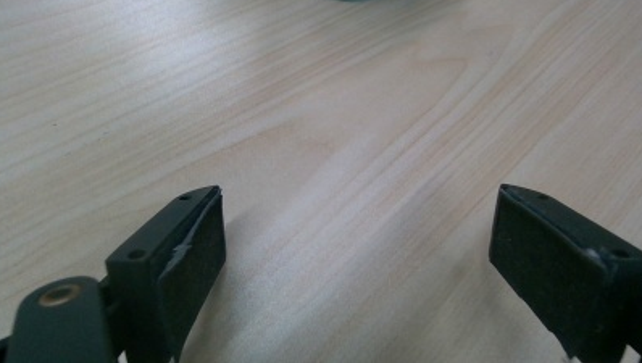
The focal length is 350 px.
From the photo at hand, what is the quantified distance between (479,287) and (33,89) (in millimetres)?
169

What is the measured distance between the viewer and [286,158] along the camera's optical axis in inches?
4.86

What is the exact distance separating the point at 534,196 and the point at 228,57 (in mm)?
122

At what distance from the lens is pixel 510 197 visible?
86 millimetres

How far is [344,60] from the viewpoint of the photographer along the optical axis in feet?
0.492

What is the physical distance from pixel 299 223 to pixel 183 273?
4.7 cm

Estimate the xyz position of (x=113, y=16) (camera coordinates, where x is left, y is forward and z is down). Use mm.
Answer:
(89, 149, -71)

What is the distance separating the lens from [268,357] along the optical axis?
0.093 metres

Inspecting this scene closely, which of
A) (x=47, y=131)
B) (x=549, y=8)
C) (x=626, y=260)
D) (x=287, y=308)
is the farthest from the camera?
(x=549, y=8)

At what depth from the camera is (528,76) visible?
157mm

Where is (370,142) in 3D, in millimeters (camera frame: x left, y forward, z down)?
(-18, 130, -14)

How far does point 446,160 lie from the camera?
13.0cm

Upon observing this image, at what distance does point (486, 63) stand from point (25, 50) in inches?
7.56

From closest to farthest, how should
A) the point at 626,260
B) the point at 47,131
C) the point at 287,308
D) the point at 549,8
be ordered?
the point at 626,260 < the point at 287,308 < the point at 47,131 < the point at 549,8

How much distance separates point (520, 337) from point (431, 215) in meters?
0.044

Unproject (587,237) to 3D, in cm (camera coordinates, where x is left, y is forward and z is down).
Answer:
(-5.2, 6.7, 1.1)

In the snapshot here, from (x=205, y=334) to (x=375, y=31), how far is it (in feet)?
0.464

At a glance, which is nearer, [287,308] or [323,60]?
[287,308]

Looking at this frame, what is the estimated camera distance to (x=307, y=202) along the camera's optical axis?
0.116 meters

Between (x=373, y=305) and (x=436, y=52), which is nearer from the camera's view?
(x=373, y=305)

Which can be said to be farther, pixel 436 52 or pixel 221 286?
pixel 436 52

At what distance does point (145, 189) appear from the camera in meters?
0.112

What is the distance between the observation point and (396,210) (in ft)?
0.385
